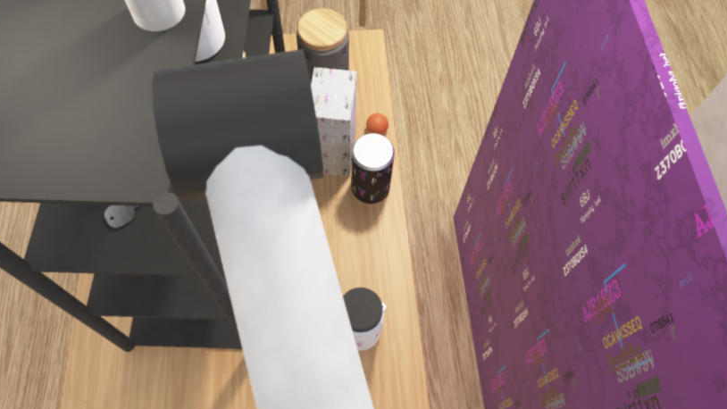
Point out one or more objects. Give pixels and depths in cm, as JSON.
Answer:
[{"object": "jar", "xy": [364, 316], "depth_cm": 80.5}, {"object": "can", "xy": [371, 168], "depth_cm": 90.0}, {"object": "ball", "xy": [377, 124], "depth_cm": 103.5}]

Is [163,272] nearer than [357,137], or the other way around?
[163,272]

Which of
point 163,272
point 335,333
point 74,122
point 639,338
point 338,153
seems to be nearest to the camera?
point 335,333

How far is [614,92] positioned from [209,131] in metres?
0.708

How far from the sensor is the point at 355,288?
0.821 meters

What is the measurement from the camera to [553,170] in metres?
1.114

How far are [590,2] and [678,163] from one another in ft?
1.078

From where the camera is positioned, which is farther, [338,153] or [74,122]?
[338,153]

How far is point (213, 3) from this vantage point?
0.668 m

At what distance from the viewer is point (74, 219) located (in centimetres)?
62.3

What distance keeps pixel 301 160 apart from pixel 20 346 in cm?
185.5

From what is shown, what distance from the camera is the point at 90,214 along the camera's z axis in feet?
2.054

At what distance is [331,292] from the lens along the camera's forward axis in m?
0.324

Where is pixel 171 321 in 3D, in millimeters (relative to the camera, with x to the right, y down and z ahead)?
(-289, 176, 907)

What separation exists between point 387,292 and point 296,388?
64.8 cm

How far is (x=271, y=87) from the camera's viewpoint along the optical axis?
325 millimetres

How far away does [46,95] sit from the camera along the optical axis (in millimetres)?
495

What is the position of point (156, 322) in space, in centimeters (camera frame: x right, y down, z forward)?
(-31.1, 17.8, 90.6)
